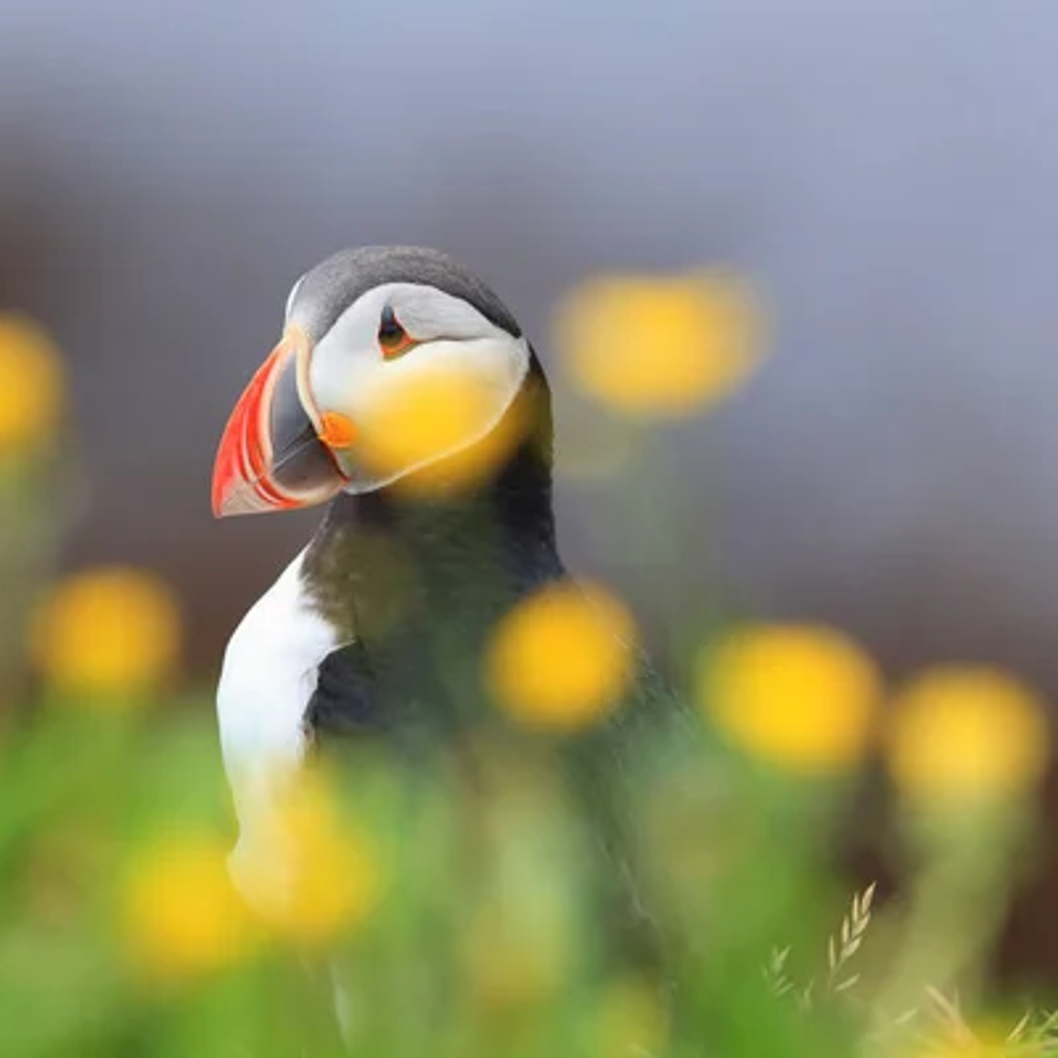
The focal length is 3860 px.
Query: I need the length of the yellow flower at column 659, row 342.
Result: 3.7 centimeters
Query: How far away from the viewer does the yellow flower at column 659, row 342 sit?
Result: 70.4 centimeters
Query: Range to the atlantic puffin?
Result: 96.8 centimeters
